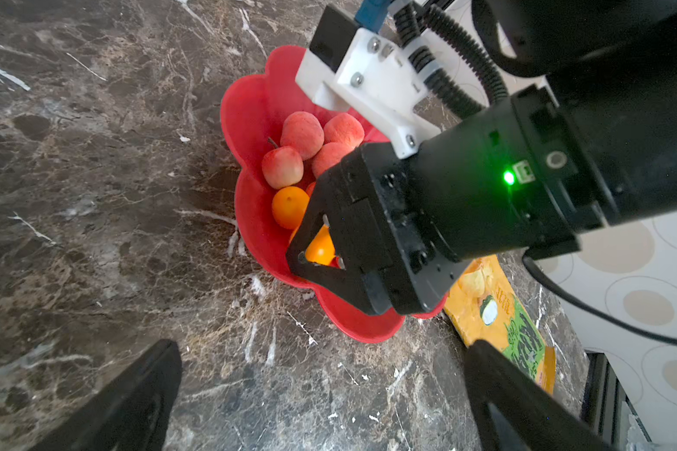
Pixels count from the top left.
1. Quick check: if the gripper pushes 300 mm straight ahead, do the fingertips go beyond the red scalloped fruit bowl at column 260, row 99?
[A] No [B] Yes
B
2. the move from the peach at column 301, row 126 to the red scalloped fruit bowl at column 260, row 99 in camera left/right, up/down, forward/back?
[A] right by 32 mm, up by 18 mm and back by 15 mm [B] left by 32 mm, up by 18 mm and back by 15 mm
B
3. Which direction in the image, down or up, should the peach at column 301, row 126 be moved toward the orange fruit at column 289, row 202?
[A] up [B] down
B
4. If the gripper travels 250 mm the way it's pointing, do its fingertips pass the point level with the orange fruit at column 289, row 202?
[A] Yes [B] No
A
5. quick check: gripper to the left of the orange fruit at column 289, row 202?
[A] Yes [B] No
B
